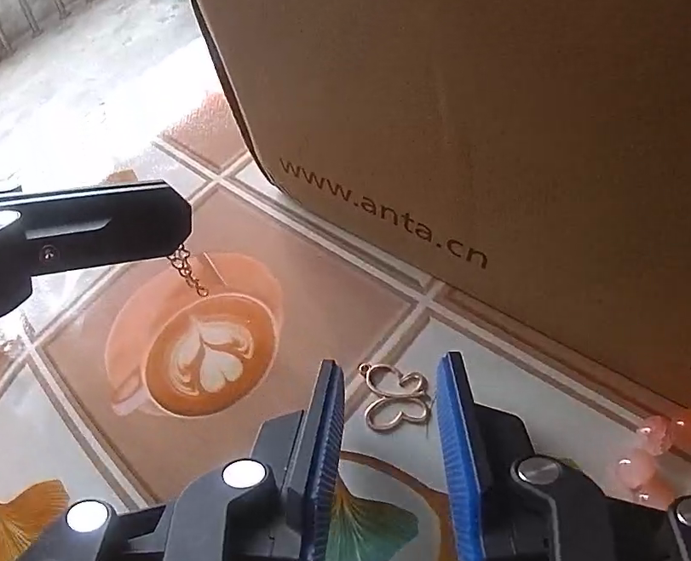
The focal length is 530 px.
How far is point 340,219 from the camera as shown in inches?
6.73

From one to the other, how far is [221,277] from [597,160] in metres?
0.13

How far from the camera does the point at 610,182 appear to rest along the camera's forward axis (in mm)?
82

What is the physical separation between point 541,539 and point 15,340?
0.19 meters

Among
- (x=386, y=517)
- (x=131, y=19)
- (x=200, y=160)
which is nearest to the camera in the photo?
(x=386, y=517)

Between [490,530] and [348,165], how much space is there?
0.332 ft

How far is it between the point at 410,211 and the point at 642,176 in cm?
6.9

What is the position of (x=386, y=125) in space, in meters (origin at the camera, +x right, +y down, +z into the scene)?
(0.009, -0.035, 0.116)

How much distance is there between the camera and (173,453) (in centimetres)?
13.9

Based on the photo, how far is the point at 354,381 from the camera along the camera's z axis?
0.469 feet

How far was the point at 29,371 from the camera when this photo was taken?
16.4cm

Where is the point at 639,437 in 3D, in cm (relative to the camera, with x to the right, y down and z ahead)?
(7.2, 4.0, 11.1)

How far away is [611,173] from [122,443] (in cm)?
14.6

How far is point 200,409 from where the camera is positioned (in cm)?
14.6

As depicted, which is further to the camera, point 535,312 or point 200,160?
point 200,160

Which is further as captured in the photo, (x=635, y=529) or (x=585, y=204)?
(x=585, y=204)

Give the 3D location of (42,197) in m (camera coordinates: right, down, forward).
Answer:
(-0.073, -0.019, 0.110)

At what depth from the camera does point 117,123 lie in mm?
247

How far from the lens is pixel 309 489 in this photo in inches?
3.15

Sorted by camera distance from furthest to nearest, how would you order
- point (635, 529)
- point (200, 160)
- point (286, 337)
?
point (200, 160) > point (286, 337) > point (635, 529)

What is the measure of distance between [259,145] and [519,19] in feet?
0.38

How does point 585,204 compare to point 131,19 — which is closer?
point 585,204

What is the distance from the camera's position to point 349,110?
0.12 m
